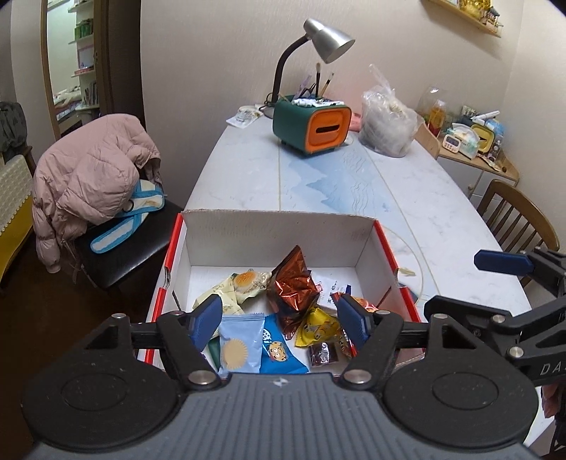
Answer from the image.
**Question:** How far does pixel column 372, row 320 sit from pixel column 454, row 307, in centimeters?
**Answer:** I'd say 6.1 cm.

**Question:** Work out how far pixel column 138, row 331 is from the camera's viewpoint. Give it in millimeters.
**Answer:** Close to 85 mm.

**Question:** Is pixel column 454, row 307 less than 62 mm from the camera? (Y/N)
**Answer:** N

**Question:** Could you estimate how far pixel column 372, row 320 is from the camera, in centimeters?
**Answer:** The depth is 10.2 cm.

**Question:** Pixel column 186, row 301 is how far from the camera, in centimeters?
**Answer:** The depth is 35.4 cm.

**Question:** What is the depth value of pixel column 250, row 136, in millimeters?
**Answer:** It's 789 mm away.

